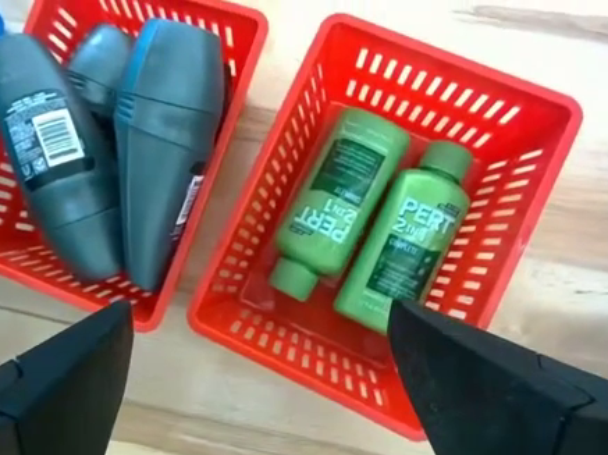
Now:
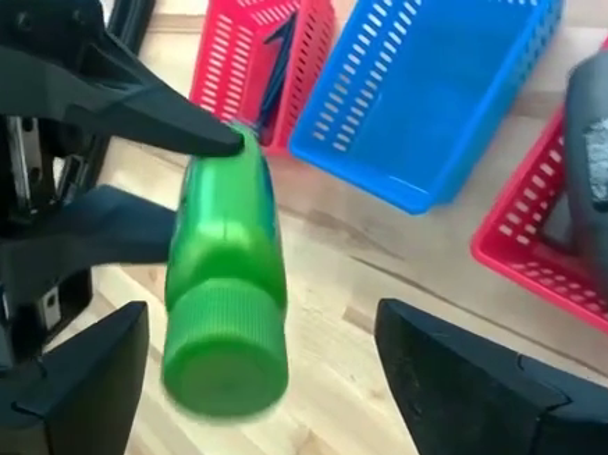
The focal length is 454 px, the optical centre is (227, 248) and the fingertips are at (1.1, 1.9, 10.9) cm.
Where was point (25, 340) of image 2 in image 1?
out of view
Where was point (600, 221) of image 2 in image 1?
[33, 200]
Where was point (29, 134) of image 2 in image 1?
out of view
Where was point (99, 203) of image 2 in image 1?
out of view
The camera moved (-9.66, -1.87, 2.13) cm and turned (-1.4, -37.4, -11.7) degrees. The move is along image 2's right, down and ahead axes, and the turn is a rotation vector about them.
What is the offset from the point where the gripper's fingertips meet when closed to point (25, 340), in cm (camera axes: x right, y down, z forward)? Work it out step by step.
In image 1: out of view, so can't triangulate
Depth by eye ≈ 19.6 cm
Right of the camera = (x - centre x) × depth / focal length = (25 - 227) × 19.6 / 454 = -8.7 cm
Down from the camera = (y - centre y) × depth / focal length = (340 - 248) × 19.6 / 454 = 4.0 cm
Offset = (right, down, depth) - fingertips = (-8.7, 4.0, 19.6) - (1.1, 1.9, 10.9) = (-9.8, 2.1, 8.7) cm
Between the fingers? no
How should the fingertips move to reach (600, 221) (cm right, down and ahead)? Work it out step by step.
In image 1: (33, 200)
Lens distortion: small
Without the rotation = (33, 200) rotated by (1.4, 37.4, 11.7) degrees = (355, 184)
Parallax in x = 355 - 600 = -245 px
Pixels from centre = 355 - 227 = 128 px
Depth = (focal length × move right - pixels from centre × move ahead) / parallax = (454 × (-9.66) - 128 × 2.13) / (-245) = (-4385.64 - 272.64) / (-245) = -4658.28 / (-245) = 19.0 cm
Right of the camera ≈ 15.8 cm
Down from the camera ≈ -1.1 cm
Offset = (right, down, depth) - fingertips = (15.8, -1.1, 19.0) - (1.1, 1.9, 10.9) = (14.7, -3.0, 8.1) cm
Between the fingers? no
